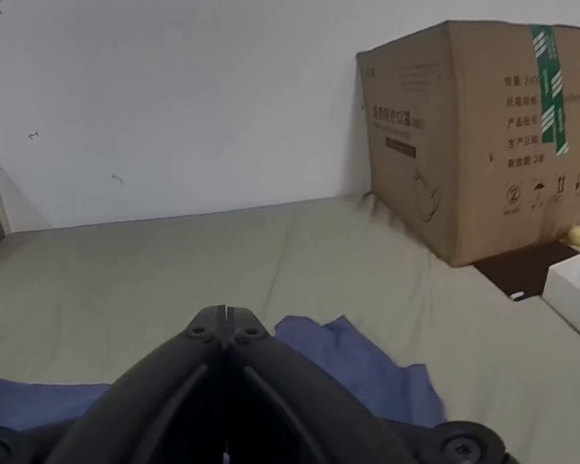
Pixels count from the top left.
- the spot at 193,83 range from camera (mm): 1047
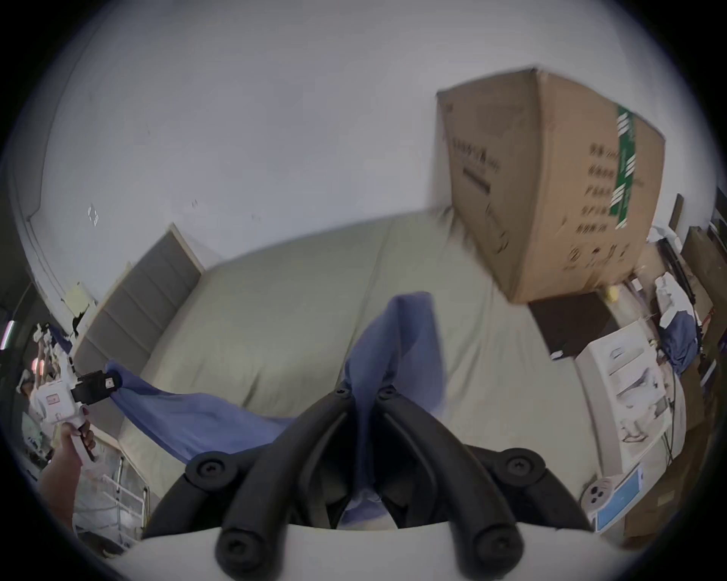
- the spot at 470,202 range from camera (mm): 624
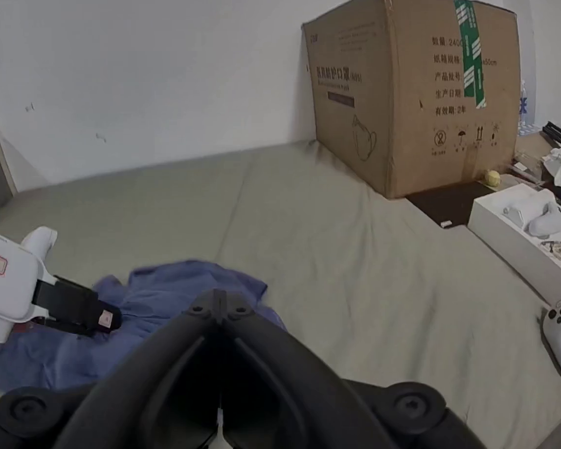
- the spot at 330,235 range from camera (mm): 562
